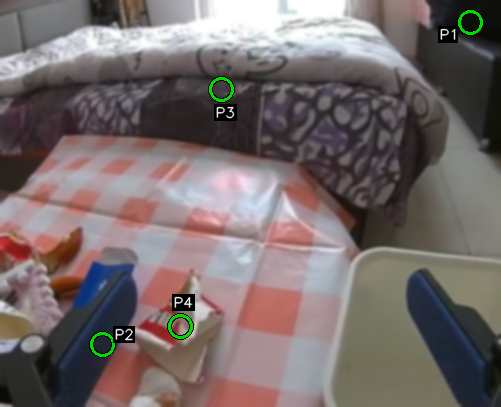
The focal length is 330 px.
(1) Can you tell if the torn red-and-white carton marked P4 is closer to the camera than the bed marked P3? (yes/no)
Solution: Yes.
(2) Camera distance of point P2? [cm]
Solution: ~8.5 centimetres.
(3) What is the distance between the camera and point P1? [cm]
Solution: ~121.1 centimetres.
